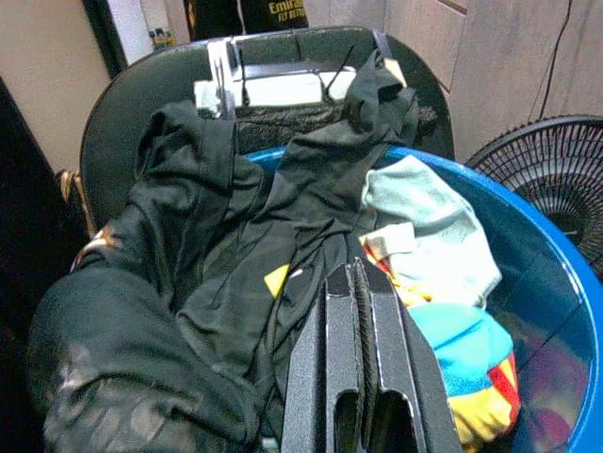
Give the range difference of the surface at (474, 22) relative to the surface at (548, 30). Roughly is fine.
Answer: 25 centimetres.
The surface at (261, 154) vs the surface at (520, 35): is the first one farther from the camera?
Answer: No.
Checking: how far is the surface at (486, 224) from the surface at (474, 22)? Roughly is fine.
Answer: 88 centimetres.
i need the depth for the surface at (486, 224)
Roughly is fine.
Answer: 29 centimetres.
What distance is the surface at (178, 210) from the camera at? Roughly is fine.
Answer: 27 centimetres.
In this image, is the surface at (8, 157) over 50 centimetres away from the camera?
Answer: No.
